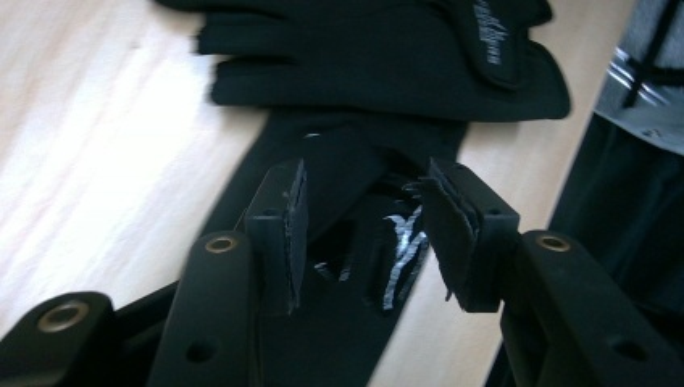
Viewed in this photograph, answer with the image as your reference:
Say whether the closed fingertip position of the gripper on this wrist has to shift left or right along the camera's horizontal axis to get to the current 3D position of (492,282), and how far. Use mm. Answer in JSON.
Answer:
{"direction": "right", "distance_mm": 31}

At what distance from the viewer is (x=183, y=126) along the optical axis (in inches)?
6.68

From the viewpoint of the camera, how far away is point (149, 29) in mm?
175

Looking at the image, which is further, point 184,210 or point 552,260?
point 184,210

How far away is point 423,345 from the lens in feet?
0.561

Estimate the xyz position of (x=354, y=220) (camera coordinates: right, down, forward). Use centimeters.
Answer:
(0.5, 1.2, 15.8)

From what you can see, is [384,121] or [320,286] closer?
[320,286]

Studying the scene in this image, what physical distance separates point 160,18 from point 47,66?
0.186 ft

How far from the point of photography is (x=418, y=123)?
176 millimetres

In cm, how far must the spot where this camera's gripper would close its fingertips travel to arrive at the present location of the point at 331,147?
6.1

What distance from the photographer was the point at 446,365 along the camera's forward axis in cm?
17.1

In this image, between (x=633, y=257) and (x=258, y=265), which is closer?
(x=258, y=265)

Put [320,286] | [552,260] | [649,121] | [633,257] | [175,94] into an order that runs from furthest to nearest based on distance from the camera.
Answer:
[649,121] > [633,257] > [175,94] > [320,286] > [552,260]

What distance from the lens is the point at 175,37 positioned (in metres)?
0.177

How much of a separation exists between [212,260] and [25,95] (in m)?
0.160

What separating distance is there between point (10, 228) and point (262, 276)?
0.464 ft

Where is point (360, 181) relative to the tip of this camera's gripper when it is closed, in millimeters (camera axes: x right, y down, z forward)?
(4, -1, 55)

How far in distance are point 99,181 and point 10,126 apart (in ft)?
0.150

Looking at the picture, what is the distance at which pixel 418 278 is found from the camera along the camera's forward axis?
176 millimetres

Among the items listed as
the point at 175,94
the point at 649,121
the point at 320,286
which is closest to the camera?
the point at 320,286

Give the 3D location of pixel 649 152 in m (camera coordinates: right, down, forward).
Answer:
(0.226, -0.031, 0.255)

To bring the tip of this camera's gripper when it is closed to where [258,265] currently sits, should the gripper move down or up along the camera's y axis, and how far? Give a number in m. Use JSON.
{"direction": "down", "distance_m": 0.021}

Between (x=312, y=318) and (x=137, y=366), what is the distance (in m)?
0.090

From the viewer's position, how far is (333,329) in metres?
0.150

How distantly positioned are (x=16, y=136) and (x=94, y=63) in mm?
47

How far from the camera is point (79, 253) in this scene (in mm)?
152

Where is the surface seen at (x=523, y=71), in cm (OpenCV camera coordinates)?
(9.6, -6.5, 18.4)
